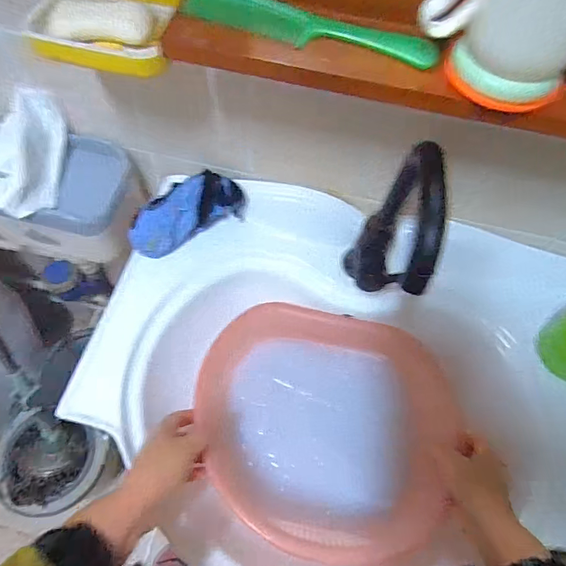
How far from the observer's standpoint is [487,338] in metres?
0.568

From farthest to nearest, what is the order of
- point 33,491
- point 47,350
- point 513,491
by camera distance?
point 47,350, point 33,491, point 513,491

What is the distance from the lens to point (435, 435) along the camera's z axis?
1.756 ft

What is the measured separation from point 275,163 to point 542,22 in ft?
1.119

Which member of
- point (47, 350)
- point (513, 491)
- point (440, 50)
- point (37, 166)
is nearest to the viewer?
point (440, 50)

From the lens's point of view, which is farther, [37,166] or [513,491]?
[37,166]

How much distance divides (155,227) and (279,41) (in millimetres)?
300

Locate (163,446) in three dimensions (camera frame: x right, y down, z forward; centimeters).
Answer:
(-11.5, 15.8, 39.7)

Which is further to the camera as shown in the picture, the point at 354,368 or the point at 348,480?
the point at 354,368

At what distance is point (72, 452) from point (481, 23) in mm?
1071

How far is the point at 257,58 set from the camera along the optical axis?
0.333 m

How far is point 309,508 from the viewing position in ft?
1.734

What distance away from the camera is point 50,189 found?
1.828ft

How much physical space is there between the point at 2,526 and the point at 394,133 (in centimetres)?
127.5

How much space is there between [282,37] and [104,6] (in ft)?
0.560

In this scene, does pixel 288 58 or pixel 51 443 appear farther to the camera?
pixel 51 443

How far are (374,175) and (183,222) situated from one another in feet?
0.893

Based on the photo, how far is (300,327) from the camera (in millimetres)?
619

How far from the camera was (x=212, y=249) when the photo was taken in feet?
2.006

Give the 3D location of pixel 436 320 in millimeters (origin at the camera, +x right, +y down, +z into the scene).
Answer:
(207, 50, 566)

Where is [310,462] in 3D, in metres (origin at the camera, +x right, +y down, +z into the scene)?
(0.036, 0.238, 0.553)

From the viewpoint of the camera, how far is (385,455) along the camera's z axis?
0.553 m

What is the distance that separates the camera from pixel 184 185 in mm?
549
